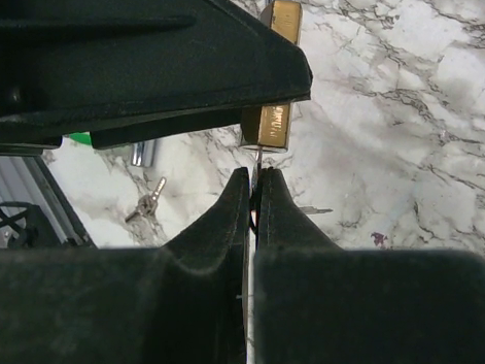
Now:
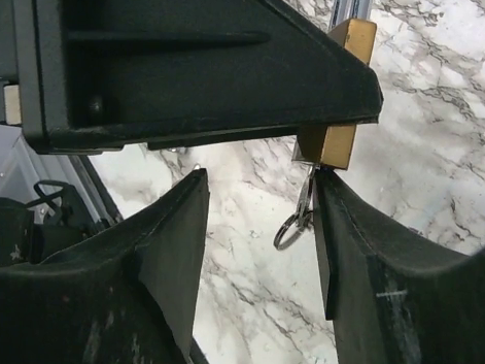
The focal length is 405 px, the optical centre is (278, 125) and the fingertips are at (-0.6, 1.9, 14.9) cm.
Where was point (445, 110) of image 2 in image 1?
[404, 113]
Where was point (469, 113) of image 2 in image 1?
[427, 115]
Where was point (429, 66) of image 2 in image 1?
[388, 69]
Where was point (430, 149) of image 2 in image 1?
[392, 152]
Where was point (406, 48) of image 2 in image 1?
[364, 52]
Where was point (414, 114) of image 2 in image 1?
[375, 118]
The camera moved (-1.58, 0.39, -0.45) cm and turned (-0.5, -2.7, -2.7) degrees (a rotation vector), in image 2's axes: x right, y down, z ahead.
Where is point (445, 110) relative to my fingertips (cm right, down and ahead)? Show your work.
In image 1: (404, 113)
Lens distortion: small
Without the rotation = (404, 113) rotated by (0.5, 2.7, 2.7) degrees = (426, 116)
Shift in x = 426 − 445 = -19 px
Pixels from centre = 426 − 278 = 148 px
Depth = (focal length × move right − pixels from centre × move ahead) / shift = (405 × (-1.58) − 148 × (-0.45)) / (-19) = (-639.9 − (-66.6)) / (-19) = -573.3 / (-19) = 30.2 cm
Right of the camera = (x − centre x) × depth / focal length = (445 − 278) × 30.2 / 405 = 12.5 cm
Down from the camera = (y − centre y) × depth / focal length = (110 − 125) × 30.2 / 405 = -1.1 cm
Offset = (right, down, depth) − fingertips = (12.5, -1.1, 30.2) − (-0.6, 1.9, 14.9) = (13.1, -3.0, 15.3) cm
Would the fingertips close on that exact spot? no
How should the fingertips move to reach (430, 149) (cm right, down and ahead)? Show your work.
In image 1: (392, 152)
Lens distortion: small
Without the rotation = (392, 152) rotated by (0.5, 2.7, 2.7) degrees = (411, 155)
Shift in x = 411 − 430 = -19 px
Pixels from centre = 411 − 278 = 133 px
Depth = (focal length × move right − pixels from centre × move ahead) / shift = (405 × (-1.58) − 133 × (-0.45)) / (-19) = (-639.9 − (-59.85)) / (-19) = -580.05 / (-19) = 30.5 cm
Right of the camera ≈ 11.6 cm
Down from the camera ≈ 1.8 cm
Offset = (right, down, depth) − fingertips = (11.6, 1.8, 30.5) − (-0.6, 1.9, 14.9) = (12.2, -0.1, 15.6) cm
Would the fingertips close on that exact spot? no
